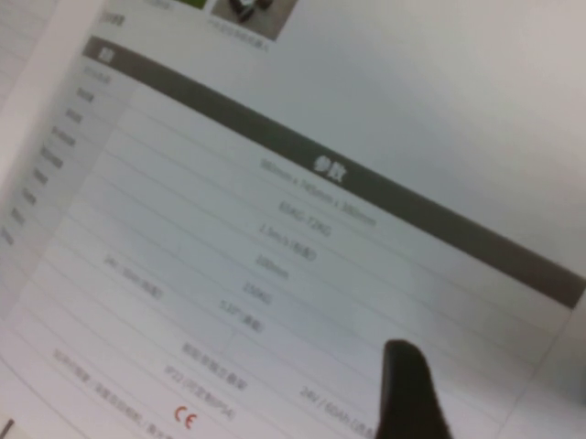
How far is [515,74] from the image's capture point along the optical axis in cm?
15.6

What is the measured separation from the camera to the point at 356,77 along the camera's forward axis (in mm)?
169

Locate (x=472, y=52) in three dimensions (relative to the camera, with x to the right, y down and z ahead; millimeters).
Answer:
(52, -51, 160)

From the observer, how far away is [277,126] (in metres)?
0.17

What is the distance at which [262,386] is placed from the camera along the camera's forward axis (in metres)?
0.16

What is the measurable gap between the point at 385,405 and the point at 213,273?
9.4cm

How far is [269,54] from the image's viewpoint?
0.18m

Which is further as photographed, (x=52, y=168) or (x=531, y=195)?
(x=52, y=168)

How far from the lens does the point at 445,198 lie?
0.509ft

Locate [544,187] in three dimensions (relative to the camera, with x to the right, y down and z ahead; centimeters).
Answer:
(6.7, -1.2, 14.8)

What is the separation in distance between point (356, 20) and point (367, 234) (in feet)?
0.22

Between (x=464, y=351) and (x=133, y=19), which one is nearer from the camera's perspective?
(x=464, y=351)

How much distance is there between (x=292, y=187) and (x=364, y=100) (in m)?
0.03

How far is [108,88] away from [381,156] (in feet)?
0.34

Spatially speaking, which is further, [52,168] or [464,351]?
[52,168]

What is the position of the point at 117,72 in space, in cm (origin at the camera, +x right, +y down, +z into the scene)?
(-6.2, -5.7, 20.1)

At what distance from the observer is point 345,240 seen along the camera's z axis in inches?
6.37

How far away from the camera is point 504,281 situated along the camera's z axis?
147 mm

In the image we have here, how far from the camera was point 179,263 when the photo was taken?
17.9cm

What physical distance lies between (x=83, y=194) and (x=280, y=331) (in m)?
0.09

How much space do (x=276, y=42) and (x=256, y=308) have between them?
0.09 metres
